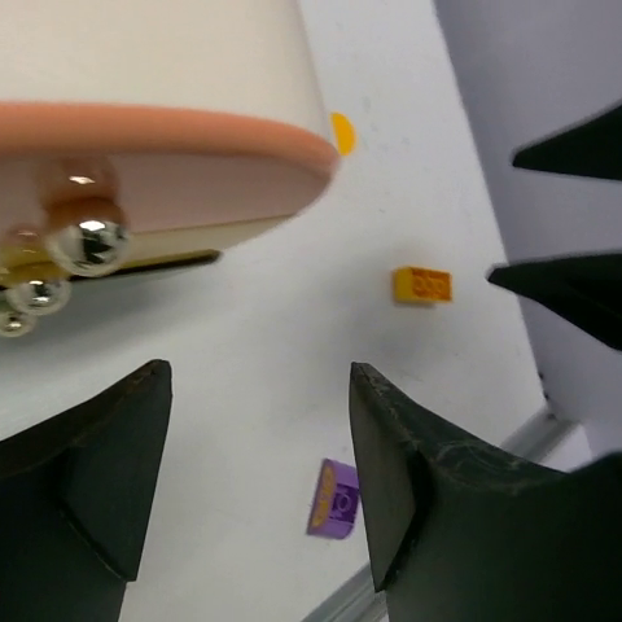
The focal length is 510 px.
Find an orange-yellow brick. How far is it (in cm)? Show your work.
Pixel: (414, 284)
Edges: (423, 268), (423, 302)
Apparent span = 302 − 268 = 34 px
Physical span ≈ 3.4 cm
Depth = focal length × physical span / apparent span = 510 × 3.4 / 34 = 51.0 cm
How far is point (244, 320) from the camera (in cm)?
40.9
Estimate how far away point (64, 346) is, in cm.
33.1
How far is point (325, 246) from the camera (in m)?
0.466
